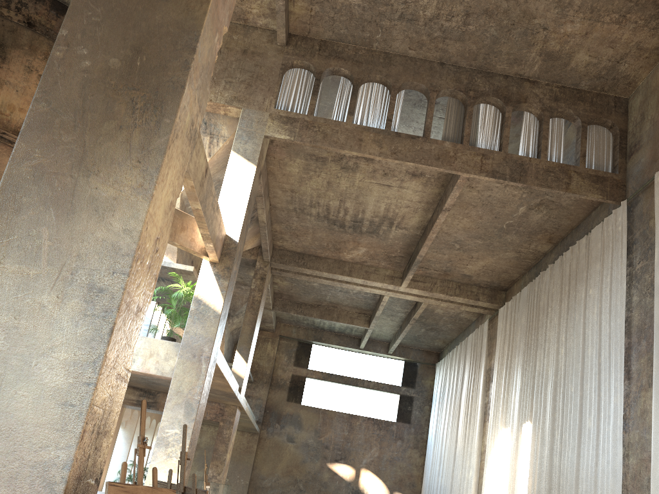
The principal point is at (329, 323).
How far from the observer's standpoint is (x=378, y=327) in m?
25.9

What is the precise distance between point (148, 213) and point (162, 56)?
1364mm

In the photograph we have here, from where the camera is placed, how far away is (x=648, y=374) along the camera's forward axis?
10.3m

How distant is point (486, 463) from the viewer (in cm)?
1771

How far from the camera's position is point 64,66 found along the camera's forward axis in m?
4.40

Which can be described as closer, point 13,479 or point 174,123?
point 13,479

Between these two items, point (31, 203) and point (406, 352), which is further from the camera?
point (406, 352)

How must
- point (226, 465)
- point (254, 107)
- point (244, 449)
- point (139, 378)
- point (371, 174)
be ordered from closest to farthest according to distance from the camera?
point (254, 107) < point (371, 174) < point (139, 378) < point (226, 465) < point (244, 449)

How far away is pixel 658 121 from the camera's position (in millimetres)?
11573

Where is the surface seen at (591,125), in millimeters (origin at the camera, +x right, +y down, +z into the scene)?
(6111, -4621, 13212)

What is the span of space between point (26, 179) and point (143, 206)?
0.88m

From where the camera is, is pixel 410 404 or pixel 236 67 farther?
pixel 410 404

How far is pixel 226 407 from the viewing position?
17.7 metres

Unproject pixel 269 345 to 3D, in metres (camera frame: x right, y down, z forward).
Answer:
(-2.92, 1.10, 27.78)

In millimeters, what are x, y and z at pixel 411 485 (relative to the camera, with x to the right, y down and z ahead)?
(3866, 7630, 26645)

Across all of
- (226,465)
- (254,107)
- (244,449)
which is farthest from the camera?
(244,449)

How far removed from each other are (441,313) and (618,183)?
1077cm

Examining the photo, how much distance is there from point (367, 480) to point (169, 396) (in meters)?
17.8

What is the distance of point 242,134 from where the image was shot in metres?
12.2

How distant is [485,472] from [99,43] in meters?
16.3

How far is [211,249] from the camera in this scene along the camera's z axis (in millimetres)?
10672

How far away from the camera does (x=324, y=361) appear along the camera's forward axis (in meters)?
57.1

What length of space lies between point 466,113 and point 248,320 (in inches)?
372
